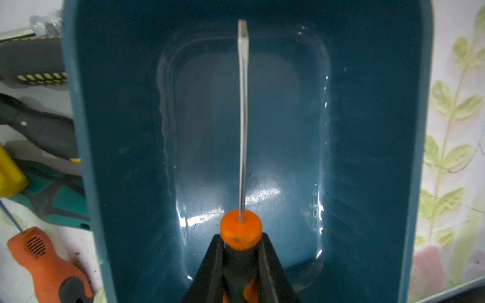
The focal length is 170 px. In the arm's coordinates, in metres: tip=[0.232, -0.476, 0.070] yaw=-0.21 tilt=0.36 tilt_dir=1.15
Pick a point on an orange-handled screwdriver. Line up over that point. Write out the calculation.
Orange-handled screwdriver: at (61, 284)
Spot straight below the gripper: (240, 244)
Gap right in the picture ≈ -0.140 m
Gap up in the picture ≈ -0.056 m
Picture right, in the arm's axes = (cos(yaw), sin(yaw)) = (cos(-0.21), sin(-0.21)) = (0.978, -0.208)
Picture up, in the arm's axes = (-sin(yaw), cos(yaw)) = (0.208, 0.978)
Move = gap right * picture right + gap up * picture up = -0.140 * (0.978, -0.208) + (-0.056) * (0.208, 0.978) = (-0.149, -0.026) m
Target = tip + move = (0.232, -0.476) + (-0.149, -0.026) = (0.083, -0.502) m
Distance to move = sqrt((-0.149)^2 + (-0.026)^2) = 0.151 m
Lined up before moving (within 0.02 m)? 0.151 >= 0.02, so no
